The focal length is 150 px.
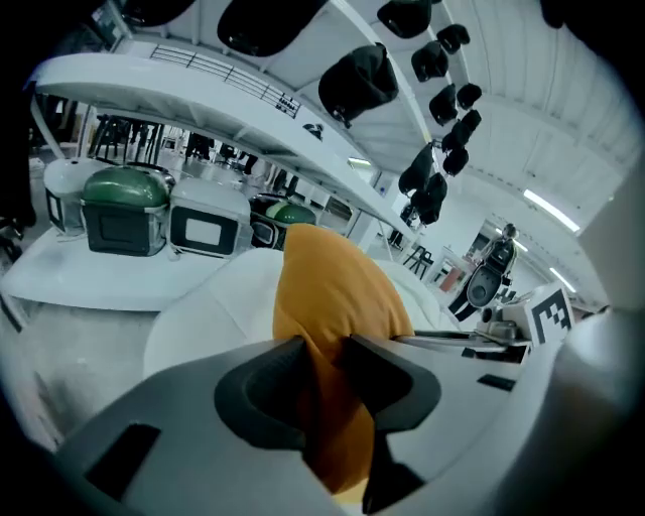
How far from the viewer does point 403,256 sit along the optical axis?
1.105 m

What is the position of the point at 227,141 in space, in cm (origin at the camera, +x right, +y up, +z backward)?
(-47.2, 57.5, -55.8)

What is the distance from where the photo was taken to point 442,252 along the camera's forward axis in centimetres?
171.0

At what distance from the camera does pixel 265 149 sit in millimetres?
639

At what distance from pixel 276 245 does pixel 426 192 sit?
835 mm

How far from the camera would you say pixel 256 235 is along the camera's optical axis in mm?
696

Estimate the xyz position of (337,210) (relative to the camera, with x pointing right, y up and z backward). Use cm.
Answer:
(31.6, 123.6, -369.7)

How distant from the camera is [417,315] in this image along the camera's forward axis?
49.2 cm

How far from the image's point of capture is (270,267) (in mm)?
371

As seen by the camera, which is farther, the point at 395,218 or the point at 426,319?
the point at 395,218

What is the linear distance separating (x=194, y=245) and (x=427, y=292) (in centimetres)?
88.9

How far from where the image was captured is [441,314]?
511 mm

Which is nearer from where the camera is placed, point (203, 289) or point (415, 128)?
point (203, 289)

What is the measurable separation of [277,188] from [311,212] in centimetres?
251.4

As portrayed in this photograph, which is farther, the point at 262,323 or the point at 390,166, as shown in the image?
the point at 390,166

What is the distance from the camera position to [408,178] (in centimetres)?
53.9

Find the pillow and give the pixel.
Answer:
(333, 292)

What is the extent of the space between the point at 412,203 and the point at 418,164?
33.3 centimetres
